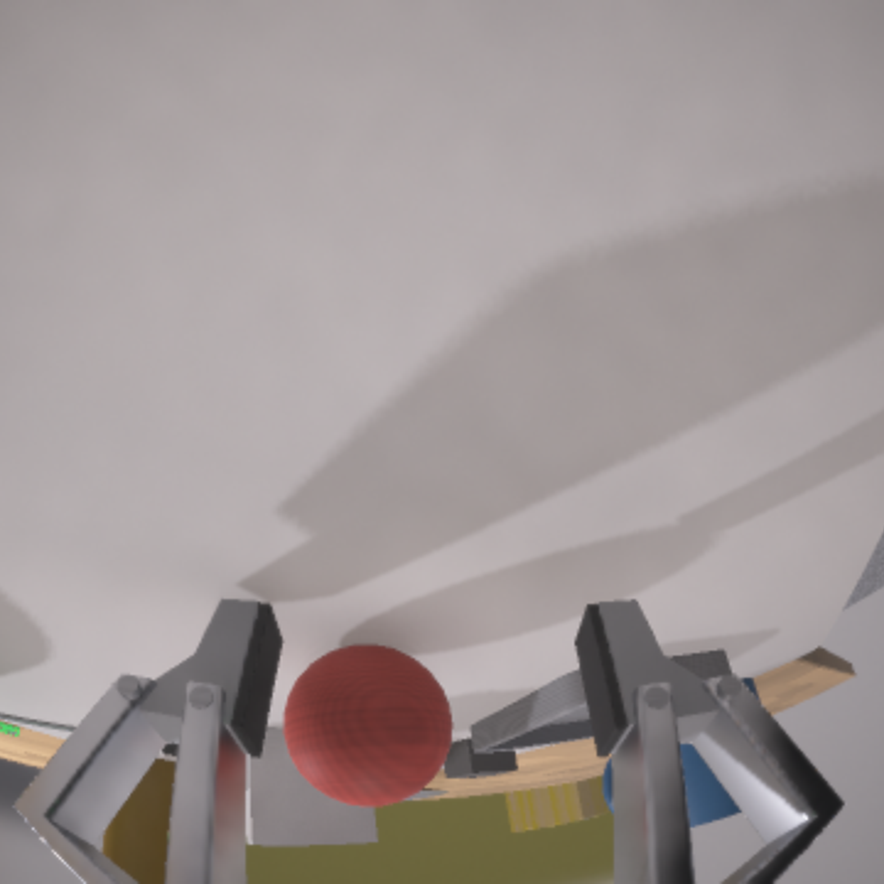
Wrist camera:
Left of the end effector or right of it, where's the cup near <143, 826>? left
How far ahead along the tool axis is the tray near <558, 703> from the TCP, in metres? 0.031
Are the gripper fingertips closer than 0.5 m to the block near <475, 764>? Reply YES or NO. YES
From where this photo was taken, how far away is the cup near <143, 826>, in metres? 0.252
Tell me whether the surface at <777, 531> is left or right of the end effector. right
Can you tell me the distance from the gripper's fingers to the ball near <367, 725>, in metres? 0.027
